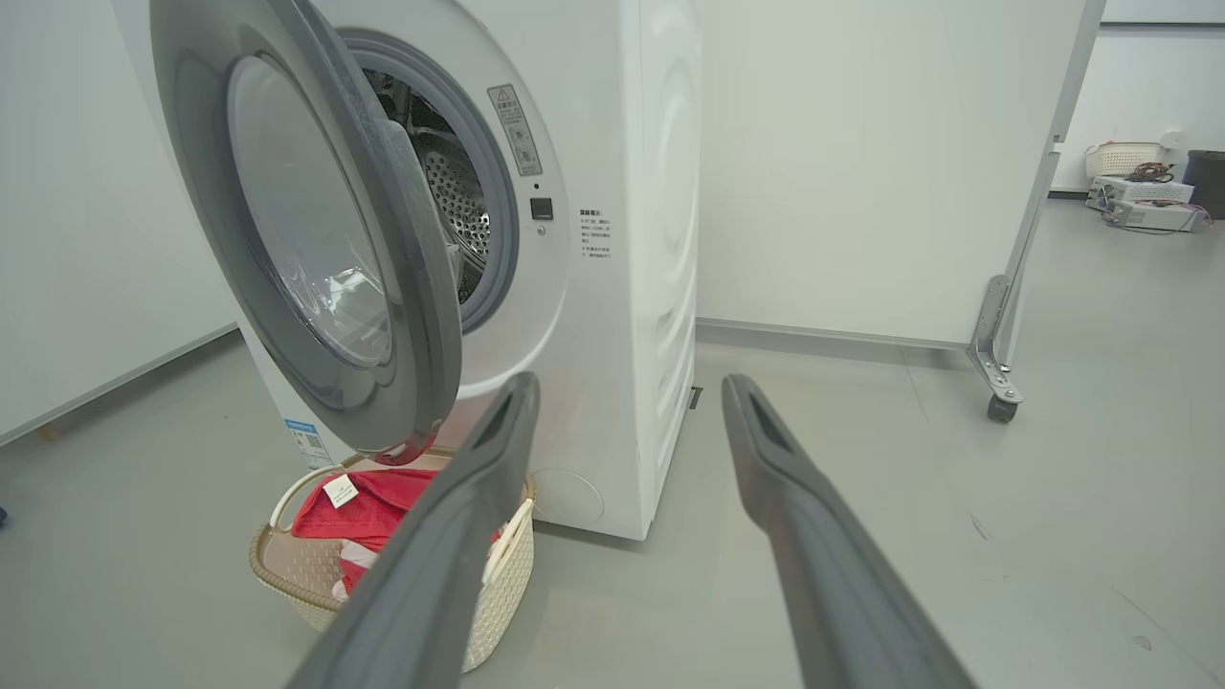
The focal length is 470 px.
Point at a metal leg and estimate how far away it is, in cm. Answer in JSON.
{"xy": [1006, 395], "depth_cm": 82.8}
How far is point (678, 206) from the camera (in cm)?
64.8
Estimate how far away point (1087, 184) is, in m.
2.337
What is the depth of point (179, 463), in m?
0.919
